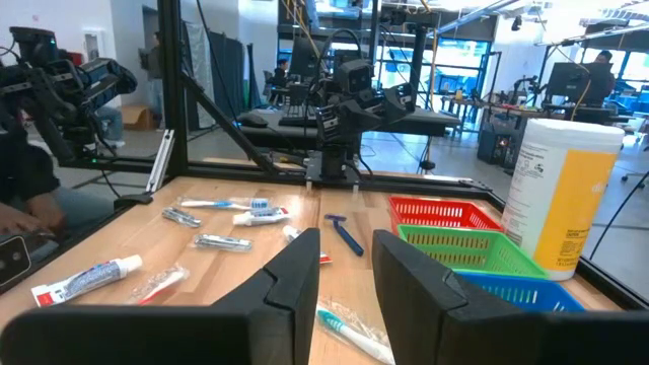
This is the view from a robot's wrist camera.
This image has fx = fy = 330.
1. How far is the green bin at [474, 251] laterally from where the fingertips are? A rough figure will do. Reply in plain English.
20 cm to the right or so.
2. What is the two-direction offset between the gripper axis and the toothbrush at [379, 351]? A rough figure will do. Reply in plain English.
The gripper should go 4 cm to the right and 20 cm down.
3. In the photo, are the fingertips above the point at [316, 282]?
Yes.
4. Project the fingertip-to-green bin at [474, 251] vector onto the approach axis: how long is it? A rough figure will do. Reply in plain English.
31 cm in the pointing direction.
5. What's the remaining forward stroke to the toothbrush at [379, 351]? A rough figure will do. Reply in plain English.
14 cm ahead.
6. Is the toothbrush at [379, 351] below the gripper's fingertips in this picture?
Yes.
